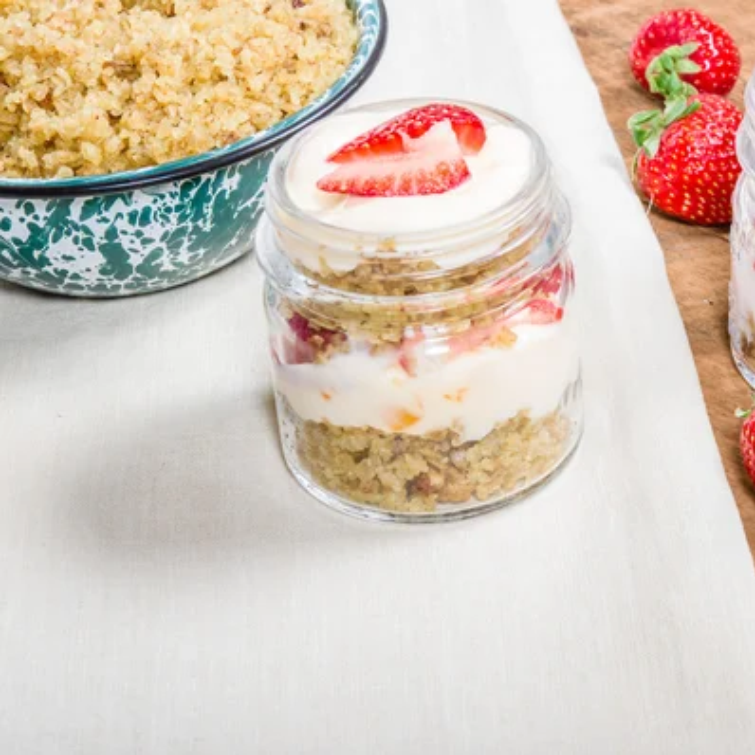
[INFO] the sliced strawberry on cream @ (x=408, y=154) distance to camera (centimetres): 57.4
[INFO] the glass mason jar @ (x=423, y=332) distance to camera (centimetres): 57.2
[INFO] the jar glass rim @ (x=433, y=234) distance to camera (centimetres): 55.5
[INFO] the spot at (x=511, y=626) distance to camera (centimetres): 57.1
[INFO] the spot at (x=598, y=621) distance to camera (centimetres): 57.1
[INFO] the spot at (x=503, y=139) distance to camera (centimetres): 59.5
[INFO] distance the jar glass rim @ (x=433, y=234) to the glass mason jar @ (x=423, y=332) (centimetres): 2.9
